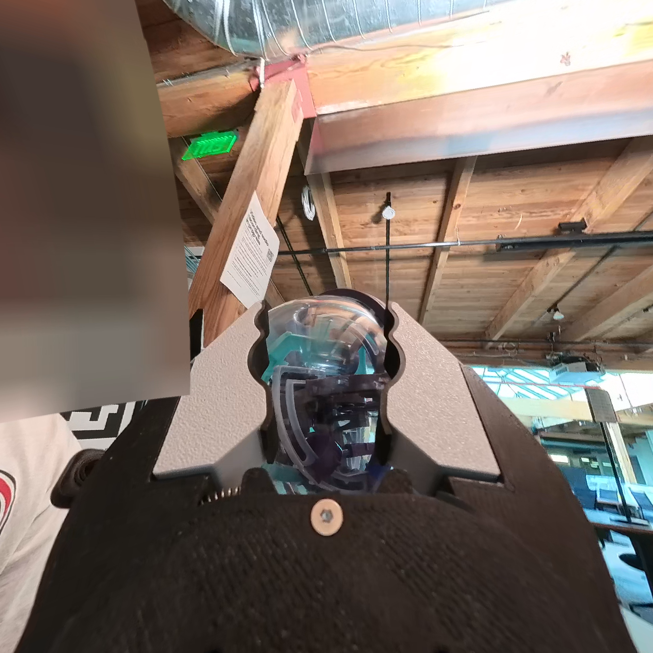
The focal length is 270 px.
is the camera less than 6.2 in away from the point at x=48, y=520 no
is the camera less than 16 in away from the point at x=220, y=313 no
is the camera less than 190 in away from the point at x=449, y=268 yes
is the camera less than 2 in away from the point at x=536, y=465 no
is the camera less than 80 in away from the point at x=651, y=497 no
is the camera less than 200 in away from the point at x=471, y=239 yes
